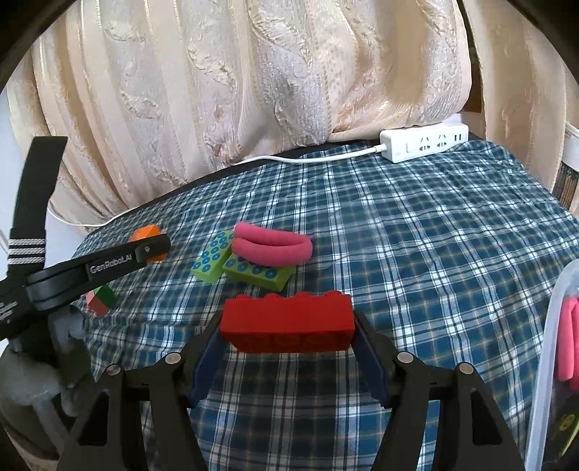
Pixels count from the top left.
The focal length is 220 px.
The distance between the camera and point x=331, y=361 comes out to 12.7 cm.
From the lens, point x=160, y=300 is about 21.0 cm away.
Of the two, point x=451, y=186 and point x=183, y=341, the one nearest the camera is point x=183, y=341.
Point x=110, y=196 lies at roughly 45.4 cm from the camera.
Taking depth into account, point x=331, y=361 and point x=371, y=241 are 10.9 cm apart.
